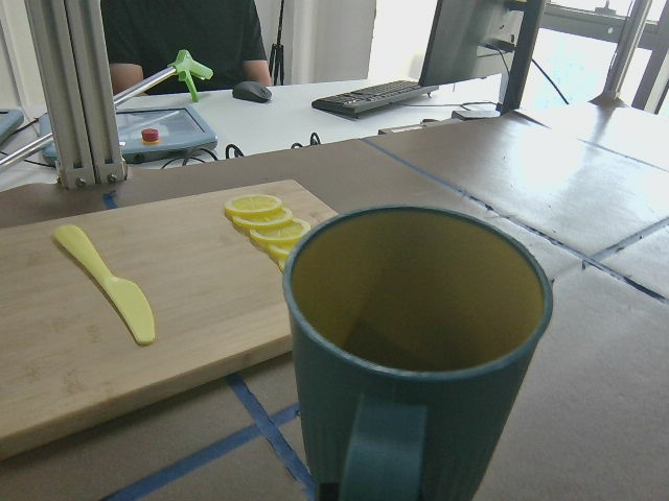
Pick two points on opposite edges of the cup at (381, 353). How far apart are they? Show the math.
True size: about 6.7 cm
Edges: (294, 353), (532, 353)
Size in the image = 532 - 294 = 238 px
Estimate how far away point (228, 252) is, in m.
0.43
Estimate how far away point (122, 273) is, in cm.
39.0
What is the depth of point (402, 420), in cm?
11.6
